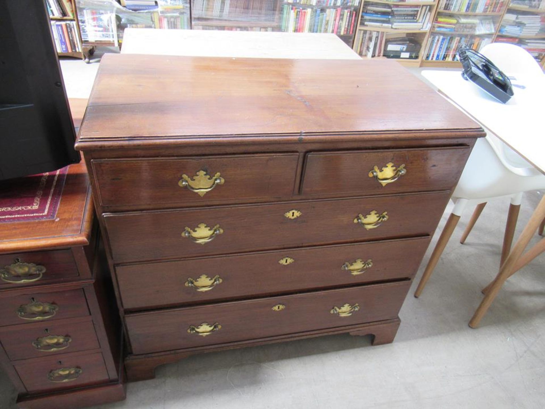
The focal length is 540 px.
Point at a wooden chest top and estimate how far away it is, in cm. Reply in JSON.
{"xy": [259, 100], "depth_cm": 137.3}
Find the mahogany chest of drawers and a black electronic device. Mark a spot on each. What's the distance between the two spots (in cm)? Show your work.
Mahogany chest of drawers: pixel (264, 196), depth ≈ 134.3 cm
Black electronic device: pixel (485, 74), depth ≈ 189.5 cm
Offset across the image ≈ 87.5 cm
Depth offset = 189.5 − 134.3 = 55.2 cm
Total distance = √(offset across the image² + depth offset²) = √(87.5² + 55.2²) = 103.5 cm
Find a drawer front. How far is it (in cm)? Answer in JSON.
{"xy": [267, 225], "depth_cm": 140.7}
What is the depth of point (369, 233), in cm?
150.7
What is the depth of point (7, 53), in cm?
117.5
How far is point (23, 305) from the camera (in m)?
1.357
